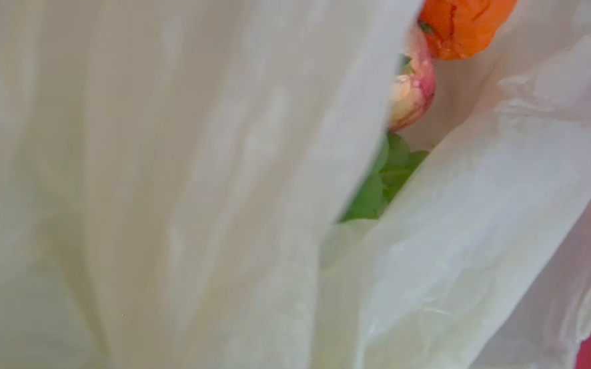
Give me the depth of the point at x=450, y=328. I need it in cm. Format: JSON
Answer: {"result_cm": 12.6}
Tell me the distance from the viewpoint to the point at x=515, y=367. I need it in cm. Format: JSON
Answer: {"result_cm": 14.1}
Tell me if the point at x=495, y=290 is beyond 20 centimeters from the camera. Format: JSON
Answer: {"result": false}
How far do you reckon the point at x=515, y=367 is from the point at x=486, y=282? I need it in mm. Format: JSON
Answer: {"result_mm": 27}
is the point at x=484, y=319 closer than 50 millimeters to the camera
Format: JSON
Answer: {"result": false}
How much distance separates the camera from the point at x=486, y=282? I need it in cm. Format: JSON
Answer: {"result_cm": 13.2}
